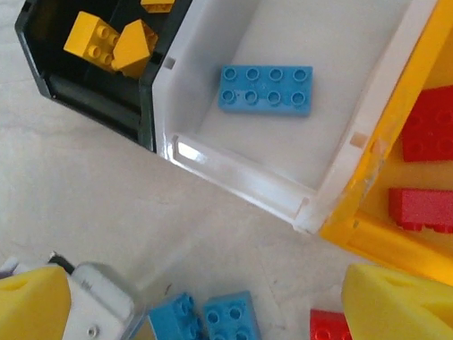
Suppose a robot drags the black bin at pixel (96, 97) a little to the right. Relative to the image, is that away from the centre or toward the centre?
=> toward the centre
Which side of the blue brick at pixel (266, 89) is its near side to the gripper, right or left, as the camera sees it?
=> left
